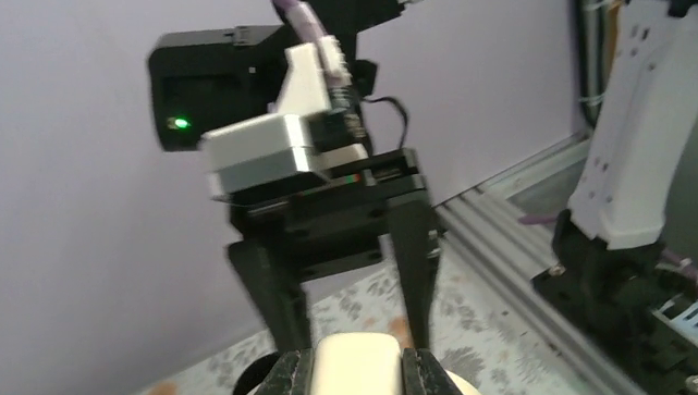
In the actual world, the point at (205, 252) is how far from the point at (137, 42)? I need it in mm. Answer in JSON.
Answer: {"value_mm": 280}
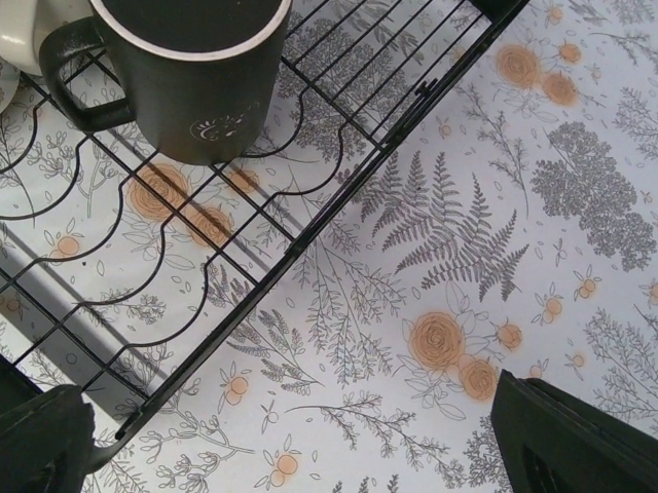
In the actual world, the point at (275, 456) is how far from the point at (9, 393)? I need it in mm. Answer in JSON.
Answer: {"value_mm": 153}
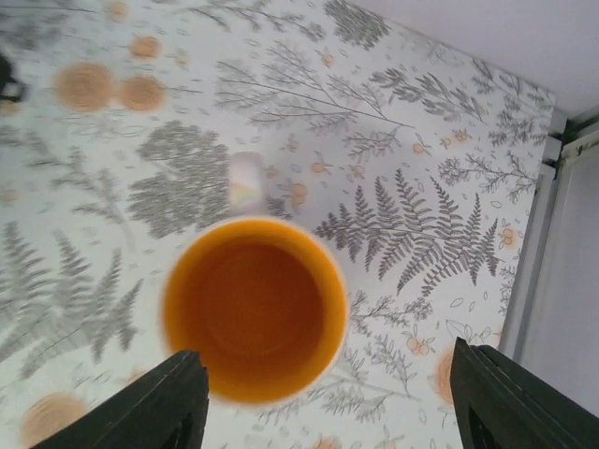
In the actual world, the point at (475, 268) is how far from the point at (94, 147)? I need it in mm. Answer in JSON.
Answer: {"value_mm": 311}
